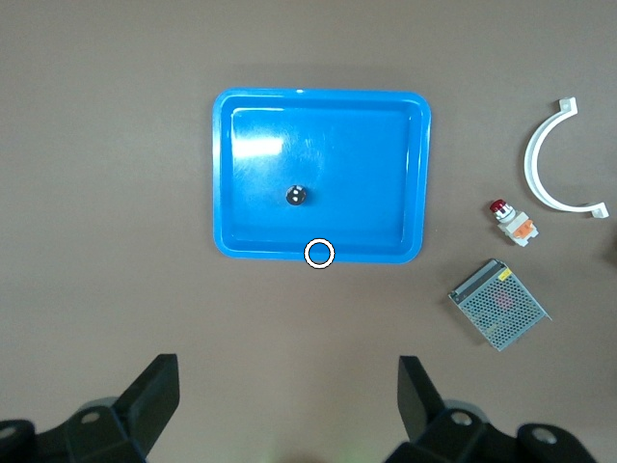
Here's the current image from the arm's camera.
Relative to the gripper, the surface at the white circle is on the right.
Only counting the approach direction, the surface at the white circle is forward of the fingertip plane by 439 mm.
